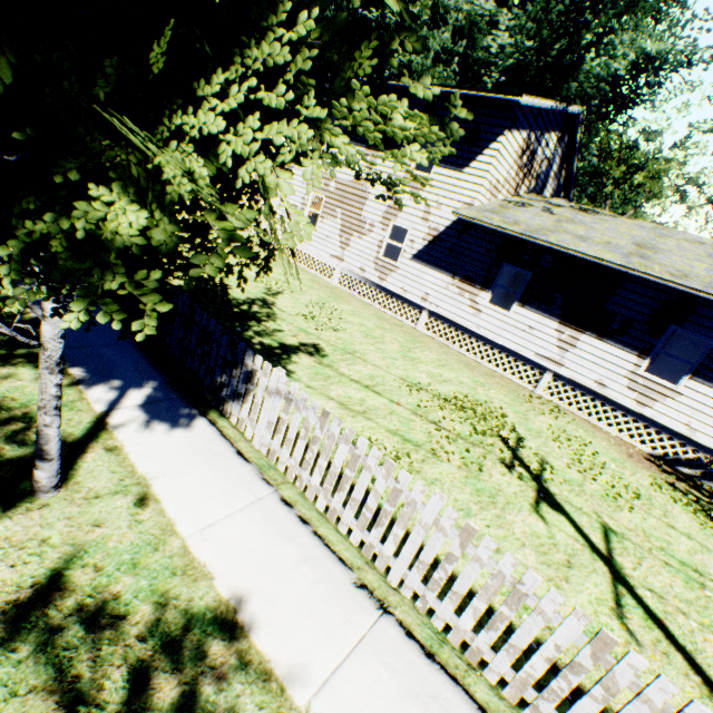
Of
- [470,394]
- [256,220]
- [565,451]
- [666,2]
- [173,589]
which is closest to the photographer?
[256,220]

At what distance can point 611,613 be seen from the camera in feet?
15.1

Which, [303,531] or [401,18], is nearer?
[401,18]

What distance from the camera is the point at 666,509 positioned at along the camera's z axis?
7.78 meters

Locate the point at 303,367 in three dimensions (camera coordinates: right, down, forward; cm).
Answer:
(-119, 24, 804)

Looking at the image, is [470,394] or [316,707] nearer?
[316,707]

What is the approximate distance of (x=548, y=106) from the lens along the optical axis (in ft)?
40.2

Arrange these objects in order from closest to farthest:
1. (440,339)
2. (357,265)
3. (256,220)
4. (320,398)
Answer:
(256,220), (320,398), (440,339), (357,265)

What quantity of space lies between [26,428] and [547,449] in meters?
9.51

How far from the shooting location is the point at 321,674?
2877 mm

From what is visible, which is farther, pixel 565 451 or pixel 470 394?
pixel 470 394

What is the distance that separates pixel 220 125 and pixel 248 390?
4.02 m

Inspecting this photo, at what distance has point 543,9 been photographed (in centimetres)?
2025

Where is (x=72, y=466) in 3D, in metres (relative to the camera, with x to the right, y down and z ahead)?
(-3.01, 1.16, 3.78)

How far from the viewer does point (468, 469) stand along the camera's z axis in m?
6.54

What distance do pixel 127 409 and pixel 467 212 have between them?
11453 mm

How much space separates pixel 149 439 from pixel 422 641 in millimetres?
3790

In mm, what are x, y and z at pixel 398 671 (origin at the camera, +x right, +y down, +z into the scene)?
(362, 2724, 3086)

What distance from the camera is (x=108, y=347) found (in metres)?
5.99

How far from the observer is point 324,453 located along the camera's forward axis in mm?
4281

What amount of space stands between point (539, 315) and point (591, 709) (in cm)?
1087

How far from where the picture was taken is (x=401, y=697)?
115 inches

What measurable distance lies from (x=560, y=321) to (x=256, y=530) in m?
11.3
